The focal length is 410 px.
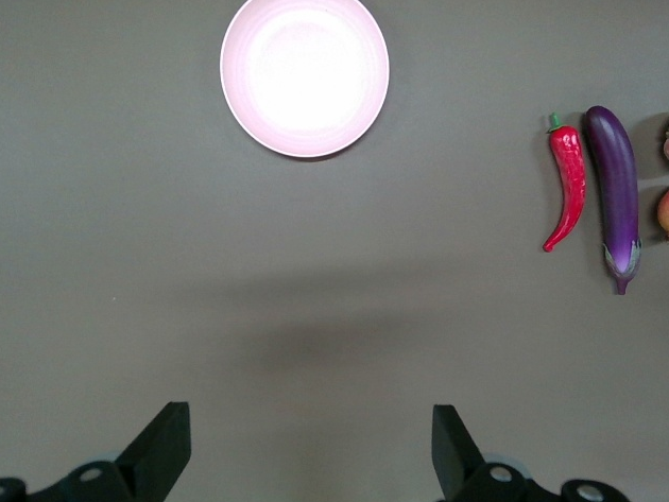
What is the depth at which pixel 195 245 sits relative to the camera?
1.757ft

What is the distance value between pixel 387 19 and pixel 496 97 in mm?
166

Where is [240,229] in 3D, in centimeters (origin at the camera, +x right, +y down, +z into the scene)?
(-12.1, -2.7, 53.4)

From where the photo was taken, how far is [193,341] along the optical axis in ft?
1.82

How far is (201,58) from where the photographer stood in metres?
0.50

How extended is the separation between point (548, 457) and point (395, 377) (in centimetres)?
26.8

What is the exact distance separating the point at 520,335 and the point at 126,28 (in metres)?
0.64

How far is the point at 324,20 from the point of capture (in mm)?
489

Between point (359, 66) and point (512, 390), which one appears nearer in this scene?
point (359, 66)

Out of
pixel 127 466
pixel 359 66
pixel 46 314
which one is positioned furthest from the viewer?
pixel 46 314

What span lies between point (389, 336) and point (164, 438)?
0.46m

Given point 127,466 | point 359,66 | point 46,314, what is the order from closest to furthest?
point 127,466 < point 359,66 < point 46,314

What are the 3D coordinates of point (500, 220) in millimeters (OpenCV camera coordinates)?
(220, -41, 542)

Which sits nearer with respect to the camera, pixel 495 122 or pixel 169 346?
pixel 495 122

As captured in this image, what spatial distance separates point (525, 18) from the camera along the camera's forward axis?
0.50 meters

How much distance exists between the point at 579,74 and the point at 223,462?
709mm

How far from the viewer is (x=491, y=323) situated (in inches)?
22.16

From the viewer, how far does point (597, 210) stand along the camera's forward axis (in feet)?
1.78

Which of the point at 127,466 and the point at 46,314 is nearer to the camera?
the point at 127,466

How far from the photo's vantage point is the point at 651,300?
0.56 m

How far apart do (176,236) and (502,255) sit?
431 millimetres

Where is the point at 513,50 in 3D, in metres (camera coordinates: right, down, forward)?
(0.222, -0.250, 0.509)

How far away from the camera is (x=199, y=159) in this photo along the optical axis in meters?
0.52
